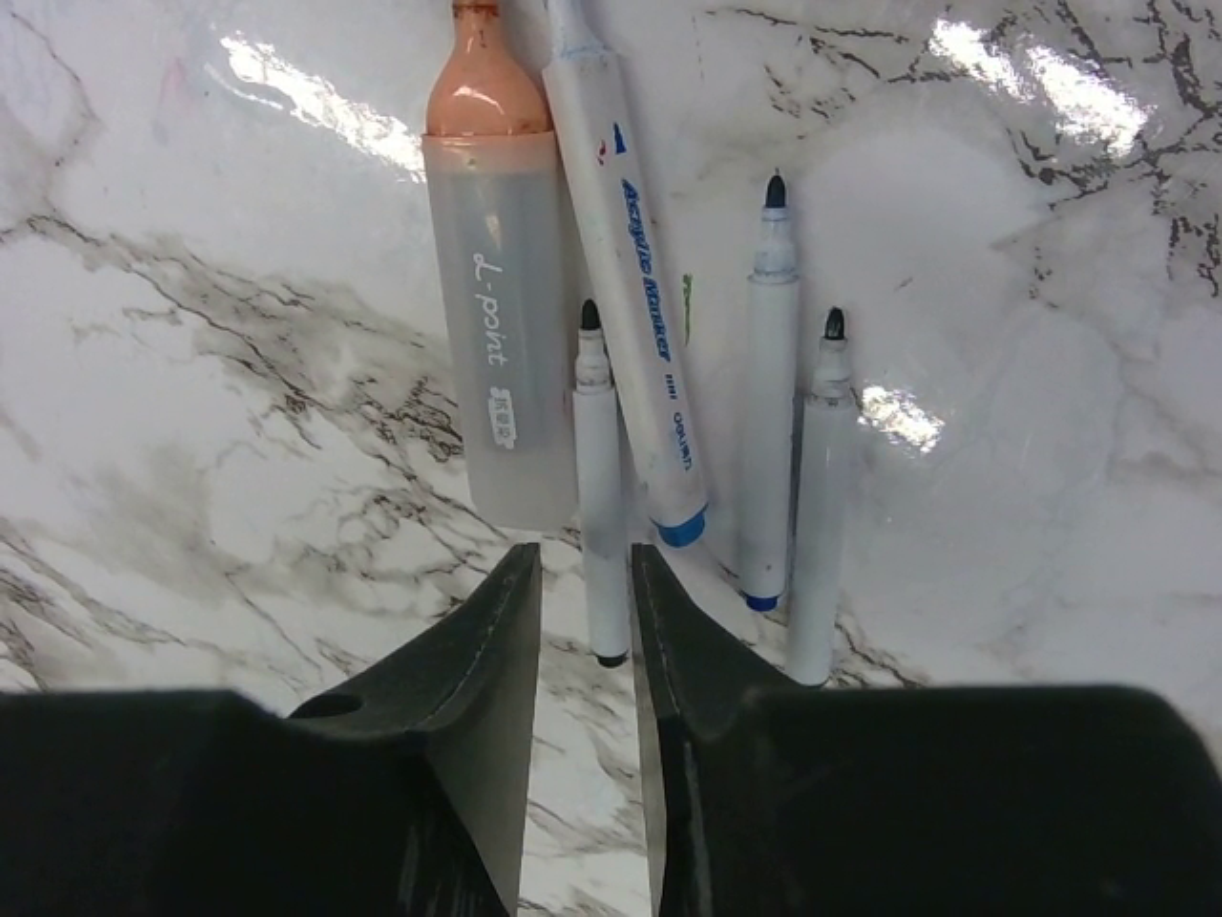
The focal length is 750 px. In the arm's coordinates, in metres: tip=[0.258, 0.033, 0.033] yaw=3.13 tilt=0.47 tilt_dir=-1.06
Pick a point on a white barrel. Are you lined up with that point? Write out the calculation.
White barrel: at (596, 411)
Going straight down, the gripper lands at: (603, 525)
Gap right in the picture ≈ 0.000 m
Gap up in the picture ≈ 0.027 m
Picture right, in the arm's axes = (cos(yaw), sin(yaw)) = (cos(3.13), sin(3.13)) = (-1.000, 0.012)
Picture up, in the arm's axes = (-sin(yaw), cos(yaw)) = (-0.012, -1.000)
Move = gap right · picture right + gap up · picture up = 0.000 · (-1.000, 0.012) + 0.027 · (-0.012, -1.000) = (0.000, -0.027) m
Target = tip + move = (0.258, 0.033) + (0.000, -0.027) = (0.258, 0.006) m
Distance to move = √(0.000² + (-0.027)²) = 0.027 m
Lined up (within 0.02 m)? 0.027 ≥ 0.02, so no
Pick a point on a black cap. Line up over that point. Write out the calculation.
Black cap: at (592, 323)
Going straight down, the gripper lands at: (603, 525)
Gap right in the picture ≈ -0.002 m
Gap up in the picture ≈ 0.044 m
Picture right, in the arm's axes = (cos(yaw), sin(yaw)) = (cos(3.13), sin(3.13)) = (-1.000, 0.012)
Picture up, in the arm's axes = (-sin(yaw), cos(yaw)) = (-0.012, -1.000)
Move = gap right · picture right + gap up · picture up = -0.002 · (-1.000, 0.012) + 0.044 · (-0.012, -1.000) = (0.001, -0.044) m
Target = tip + move = (0.258, 0.033) + (0.001, -0.044) = (0.259, -0.011) m
Distance to move = √(0.001² + (-0.044)²) = 0.044 m
Lined up before the move (within 0.02 m)? 0.044 ≥ 0.02, so no
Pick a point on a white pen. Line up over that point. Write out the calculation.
White pen: at (766, 444)
Going straight down, the gripper lands at: (603, 525)
Gap right in the picture ≈ 0.033 m
Gap up in the picture ≈ 0.020 m
Picture right, in the arm's axes = (cos(yaw), sin(yaw)) = (cos(3.13), sin(3.13)) = (-1.000, 0.012)
Picture up, in the arm's axes = (-sin(yaw), cos(yaw)) = (-0.012, -1.000)
Move = gap right · picture right + gap up · picture up = 0.033 · (-1.000, 0.012) + 0.020 · (-0.012, -1.000) = (-0.033, -0.020) m
Target = tip + move = (0.258, 0.033) + (-0.033, -0.020) = (0.225, 0.013) m
Distance to move = √((-0.033)² + (-0.020)²) = 0.039 m
Lined up before the move (within 0.02 m)? 0.039 ≥ 0.02, so no
